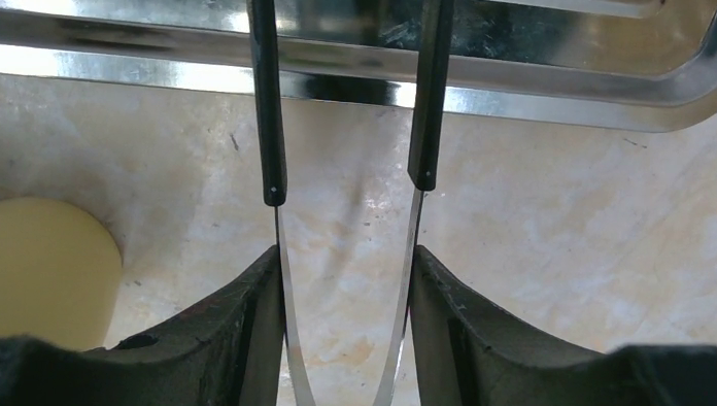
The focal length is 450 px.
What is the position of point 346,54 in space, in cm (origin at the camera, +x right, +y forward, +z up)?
(-0.4, 16.5, 5.6)

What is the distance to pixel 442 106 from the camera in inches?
5.11

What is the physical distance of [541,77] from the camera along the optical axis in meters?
0.173

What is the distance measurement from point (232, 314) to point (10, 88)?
5.70 inches

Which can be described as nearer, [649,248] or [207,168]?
[207,168]

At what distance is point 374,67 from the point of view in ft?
0.544

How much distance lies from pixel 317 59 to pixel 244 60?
2.7 cm

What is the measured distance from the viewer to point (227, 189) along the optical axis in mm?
188

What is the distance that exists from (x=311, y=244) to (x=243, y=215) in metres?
0.033

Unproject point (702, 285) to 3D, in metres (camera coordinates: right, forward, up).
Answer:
(0.180, 0.230, -0.043)

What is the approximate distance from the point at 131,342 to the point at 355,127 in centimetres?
12.4

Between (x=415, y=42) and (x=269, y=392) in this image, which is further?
(x=415, y=42)

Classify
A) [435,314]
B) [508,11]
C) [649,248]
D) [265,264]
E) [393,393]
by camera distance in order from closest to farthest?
[435,314] < [265,264] < [508,11] < [649,248] < [393,393]

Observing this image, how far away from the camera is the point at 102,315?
173 mm

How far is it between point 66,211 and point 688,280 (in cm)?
29.4

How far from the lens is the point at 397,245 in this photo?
20.6cm

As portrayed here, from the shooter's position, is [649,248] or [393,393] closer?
[649,248]

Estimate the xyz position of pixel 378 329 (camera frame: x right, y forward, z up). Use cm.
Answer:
(1.0, 22.8, -6.4)

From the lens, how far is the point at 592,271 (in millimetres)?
221

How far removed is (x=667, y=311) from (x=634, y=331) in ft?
0.065

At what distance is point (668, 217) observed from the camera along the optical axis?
0.687 feet

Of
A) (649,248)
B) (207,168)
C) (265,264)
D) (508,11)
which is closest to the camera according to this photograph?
(265,264)

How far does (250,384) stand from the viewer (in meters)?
0.090
